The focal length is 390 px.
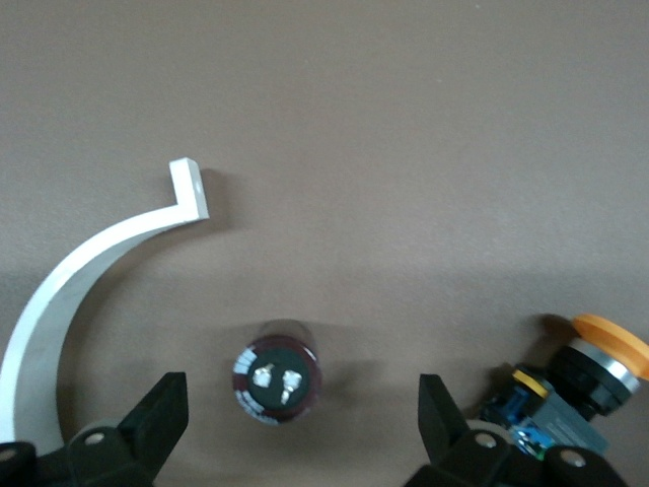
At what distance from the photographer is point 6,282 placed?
17.2cm

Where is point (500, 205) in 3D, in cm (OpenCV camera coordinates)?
(8.1, -2.0, 18.4)

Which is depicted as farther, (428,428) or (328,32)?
(328,32)

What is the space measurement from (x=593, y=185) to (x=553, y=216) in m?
0.026

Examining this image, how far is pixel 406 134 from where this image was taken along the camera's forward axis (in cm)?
18.5

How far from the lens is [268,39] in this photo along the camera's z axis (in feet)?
0.608

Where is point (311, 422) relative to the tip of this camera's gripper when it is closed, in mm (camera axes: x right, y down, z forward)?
(3, 15, 10)

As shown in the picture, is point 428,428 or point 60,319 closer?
point 428,428

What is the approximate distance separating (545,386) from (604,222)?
0.282ft

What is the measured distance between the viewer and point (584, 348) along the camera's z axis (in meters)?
0.162

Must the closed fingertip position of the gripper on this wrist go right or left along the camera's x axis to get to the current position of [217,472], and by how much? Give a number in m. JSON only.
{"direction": "left", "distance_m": 0.038}

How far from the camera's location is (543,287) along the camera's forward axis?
18.2 cm

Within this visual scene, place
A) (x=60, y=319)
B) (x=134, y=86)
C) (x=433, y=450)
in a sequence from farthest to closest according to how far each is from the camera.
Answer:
1. (x=134, y=86)
2. (x=60, y=319)
3. (x=433, y=450)

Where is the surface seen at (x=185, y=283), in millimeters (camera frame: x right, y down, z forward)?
(-64, 16, 175)

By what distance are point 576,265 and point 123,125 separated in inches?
8.70

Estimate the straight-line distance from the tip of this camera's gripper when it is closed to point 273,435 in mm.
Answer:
26

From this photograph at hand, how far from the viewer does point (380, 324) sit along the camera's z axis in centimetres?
17.8

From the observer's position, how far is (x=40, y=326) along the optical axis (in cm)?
15.0

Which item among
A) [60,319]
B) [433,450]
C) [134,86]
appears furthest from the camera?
[134,86]

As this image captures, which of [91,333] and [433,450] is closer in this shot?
[433,450]

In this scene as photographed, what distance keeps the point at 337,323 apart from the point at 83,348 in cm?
11.2

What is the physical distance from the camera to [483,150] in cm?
18.6

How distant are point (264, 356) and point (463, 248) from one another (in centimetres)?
10.5

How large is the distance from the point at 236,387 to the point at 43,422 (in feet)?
0.300

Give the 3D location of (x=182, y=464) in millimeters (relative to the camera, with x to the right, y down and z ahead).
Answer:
(-64, 94, 170)

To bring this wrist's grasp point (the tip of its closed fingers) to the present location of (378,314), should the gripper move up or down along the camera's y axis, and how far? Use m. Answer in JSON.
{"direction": "up", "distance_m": 0.032}

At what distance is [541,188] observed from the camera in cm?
18.6
